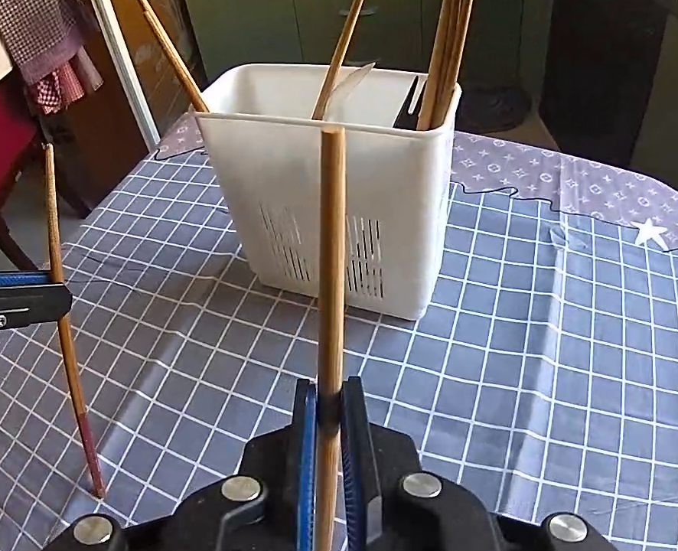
Which is closer to where the photo was taken from, the table at column 554, row 360 or the pale chopstick at column 330, row 254?
[A] the table
[B] the pale chopstick
-> [B] the pale chopstick
Which is closer to where the photo was taken from, the surface at column 306, row 233 or the surface at column 402, row 138?
[A] the surface at column 402, row 138
[B] the surface at column 306, row 233
-> [A] the surface at column 402, row 138
Which is closer to where the photo was taken from, the surface at column 128, row 78 or the surface at column 463, row 546?
[A] the surface at column 463, row 546
[B] the surface at column 128, row 78
-> [A] the surface at column 463, row 546
Which is closer to where the photo was taken from, the surface at column 353, row 246 or the surface at column 216, row 523?
[A] the surface at column 353, row 246
[B] the surface at column 216, row 523
-> [B] the surface at column 216, row 523
what's the real distance the pale chopstick at column 330, row 254 to the table at column 554, row 360
[A] 20.8 inches
[B] 9.7 inches
[C] 4.5 inches
-> [B] 9.7 inches
Please estimate how far the surface at column 353, row 246 lies from the surface at column 402, row 138.
[A] 3.5 inches
[B] 1.7 inches
-> [A] 3.5 inches
The surface at column 650, row 209 is how far from the camera?
[A] 14.8 inches
[B] 31.9 inches
-> [A] 14.8 inches
Work out how far the surface at column 650, row 209 is from the surface at column 128, row 78.
[A] 49.9 inches
[B] 74.7 inches
-> [A] 49.9 inches
